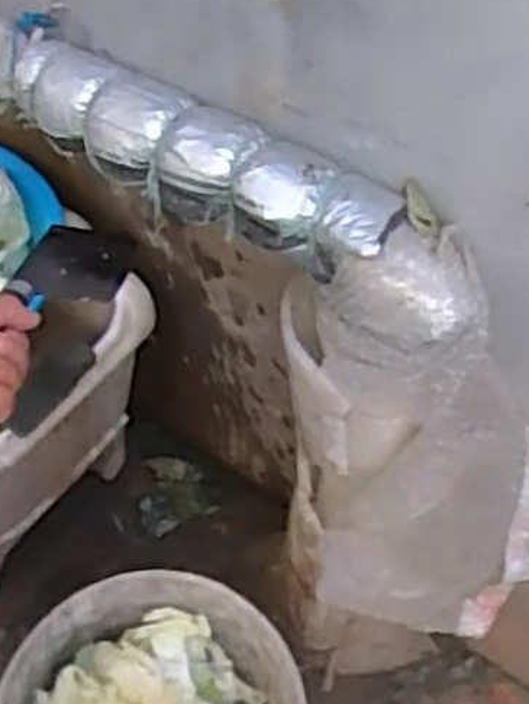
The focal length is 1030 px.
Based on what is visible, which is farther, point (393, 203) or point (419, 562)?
point (419, 562)

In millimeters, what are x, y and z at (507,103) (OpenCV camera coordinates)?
(180, -184, 747)

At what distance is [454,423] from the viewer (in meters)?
0.917

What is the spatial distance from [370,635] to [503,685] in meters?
0.209

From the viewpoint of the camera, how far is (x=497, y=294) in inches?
33.60

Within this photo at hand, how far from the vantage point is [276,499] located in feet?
4.945

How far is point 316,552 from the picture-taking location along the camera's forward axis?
1.116 m

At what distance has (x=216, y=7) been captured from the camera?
881 mm

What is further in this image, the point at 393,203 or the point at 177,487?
the point at 177,487

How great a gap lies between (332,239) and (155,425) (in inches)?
29.00

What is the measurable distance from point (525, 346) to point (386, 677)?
0.700 metres

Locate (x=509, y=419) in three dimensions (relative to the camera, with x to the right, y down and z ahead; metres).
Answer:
(0.225, 0.061, 0.942)

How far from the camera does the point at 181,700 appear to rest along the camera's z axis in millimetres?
1154

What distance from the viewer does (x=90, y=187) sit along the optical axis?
123.8cm

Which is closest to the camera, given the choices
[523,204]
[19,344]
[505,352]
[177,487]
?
[19,344]

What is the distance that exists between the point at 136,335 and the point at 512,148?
0.569 meters

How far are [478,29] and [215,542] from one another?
0.963 metres

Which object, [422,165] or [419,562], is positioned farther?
[419,562]

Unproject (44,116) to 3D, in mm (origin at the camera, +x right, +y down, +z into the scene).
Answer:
(-207, -222, 966)

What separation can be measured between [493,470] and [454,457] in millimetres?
52

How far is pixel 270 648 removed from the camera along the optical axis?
1.119m

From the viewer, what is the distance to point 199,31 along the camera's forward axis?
3.037ft

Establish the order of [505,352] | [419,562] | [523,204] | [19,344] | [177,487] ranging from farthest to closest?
1. [177,487]
2. [419,562]
3. [505,352]
4. [523,204]
5. [19,344]
